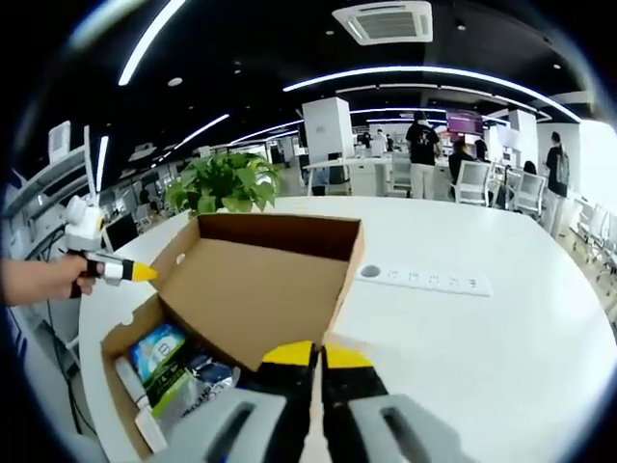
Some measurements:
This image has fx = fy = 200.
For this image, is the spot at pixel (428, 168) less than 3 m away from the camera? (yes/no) Yes.
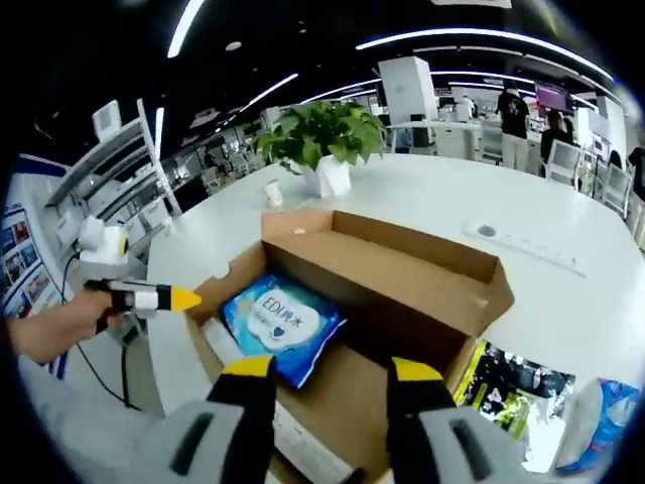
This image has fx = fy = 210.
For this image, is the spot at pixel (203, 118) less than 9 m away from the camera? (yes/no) Yes.
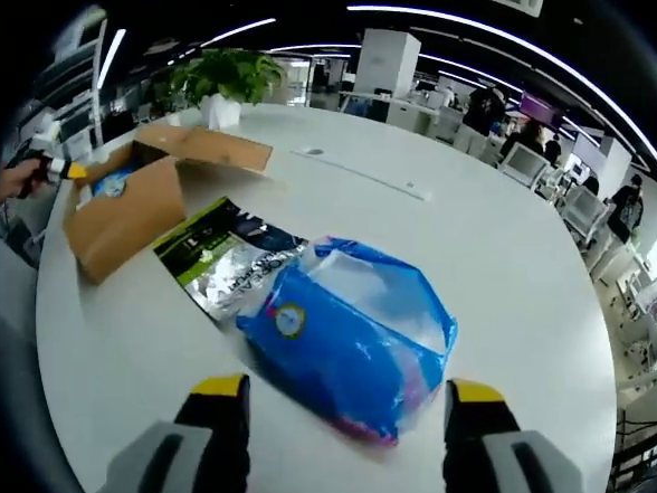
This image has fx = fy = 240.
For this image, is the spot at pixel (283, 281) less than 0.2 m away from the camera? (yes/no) Yes.
